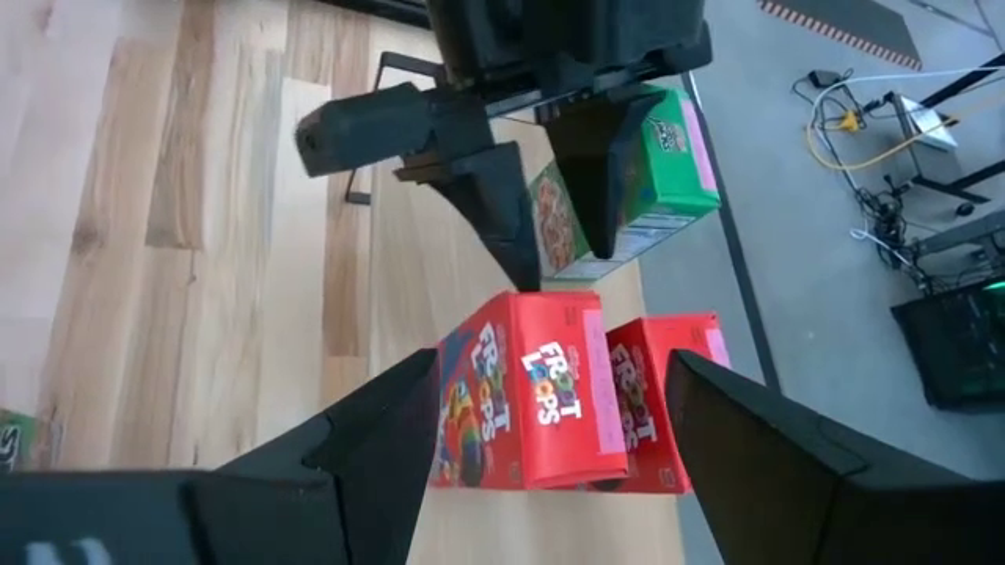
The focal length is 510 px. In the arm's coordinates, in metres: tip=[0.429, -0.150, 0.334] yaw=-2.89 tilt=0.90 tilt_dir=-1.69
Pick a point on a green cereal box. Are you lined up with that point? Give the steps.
Green cereal box: pixel (25, 433)
Where the gripper would land if lowered straight down: (339, 487)
Gap right in the picture: about -0.182 m
Gap up in the picture: about 0.018 m
Picture right, in the arm's axes = (cos(yaw), sin(yaw)) = (cos(-2.89), sin(-2.89)) = (-0.969, -0.249)
Picture up, in the arm's axes = (-sin(yaw), cos(yaw)) = (0.249, -0.969)
Move = gap right * picture right + gap up * picture up = -0.182 * (-0.969, -0.249) + 0.018 * (0.249, -0.969) = (0.181, 0.028) m
Target = tip + move = (0.429, -0.150) + (0.181, 0.028) = (0.610, -0.122) m
Distance to move = sqrt(0.181^2 + 0.028^2) = 0.183 m
Lined up (within 0.02 m)? 0.183 >= 0.02, so no
